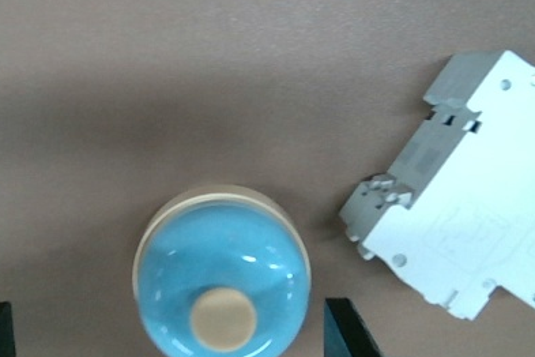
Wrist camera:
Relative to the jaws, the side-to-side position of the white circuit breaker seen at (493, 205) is 0.10 m right.
